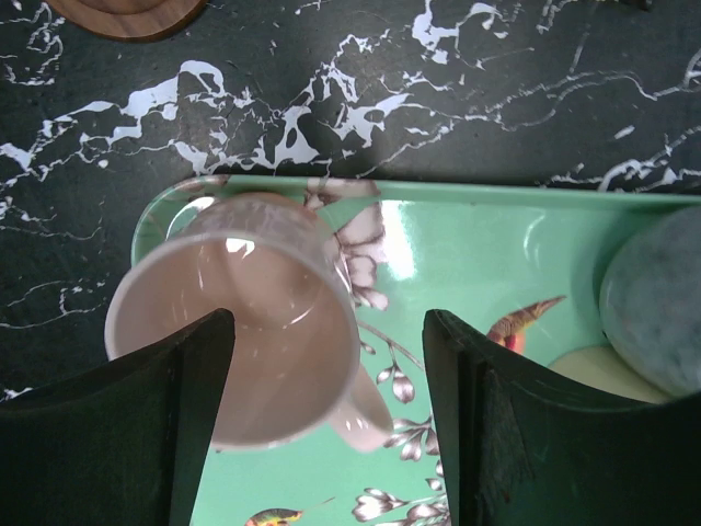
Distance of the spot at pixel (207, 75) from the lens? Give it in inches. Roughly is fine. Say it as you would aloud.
Eight inches
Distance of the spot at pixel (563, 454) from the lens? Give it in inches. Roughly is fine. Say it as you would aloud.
Two inches
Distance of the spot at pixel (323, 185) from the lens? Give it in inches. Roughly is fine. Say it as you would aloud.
Eight inches
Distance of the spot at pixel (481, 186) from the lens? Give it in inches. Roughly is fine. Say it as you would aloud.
Eight inches
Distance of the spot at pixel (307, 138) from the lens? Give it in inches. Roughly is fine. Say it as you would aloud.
Eight inches
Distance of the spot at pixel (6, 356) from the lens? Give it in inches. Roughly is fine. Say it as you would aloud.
Ten inches
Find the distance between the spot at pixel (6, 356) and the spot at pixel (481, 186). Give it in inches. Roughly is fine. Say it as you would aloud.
Eleven inches
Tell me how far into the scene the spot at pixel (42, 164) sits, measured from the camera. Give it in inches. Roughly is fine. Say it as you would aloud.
Eight inches
